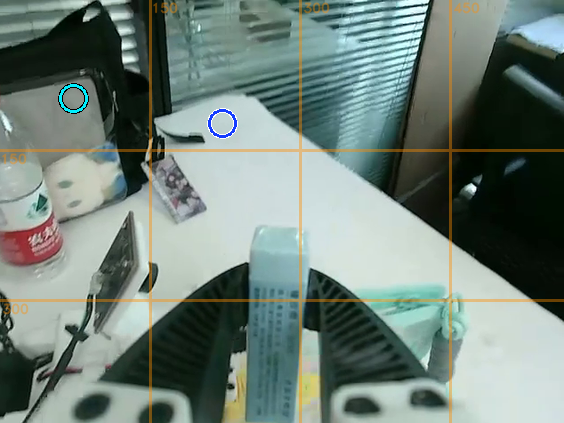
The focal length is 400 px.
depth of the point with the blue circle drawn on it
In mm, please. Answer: 772 millimetres
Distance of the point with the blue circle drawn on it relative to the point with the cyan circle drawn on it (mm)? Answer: 316 millimetres
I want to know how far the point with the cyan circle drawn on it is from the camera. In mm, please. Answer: 490 millimetres
